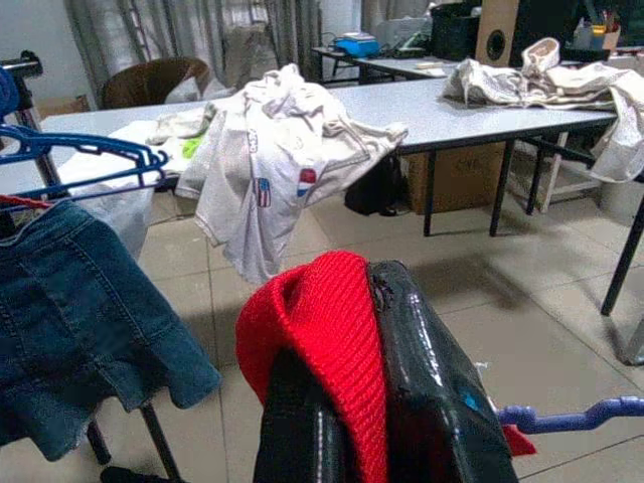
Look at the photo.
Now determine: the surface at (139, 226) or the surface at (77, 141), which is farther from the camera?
The surface at (139, 226) is the more distant one.
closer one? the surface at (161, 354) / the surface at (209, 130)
Looks like the surface at (161, 354).
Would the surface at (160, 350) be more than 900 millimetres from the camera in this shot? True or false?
false
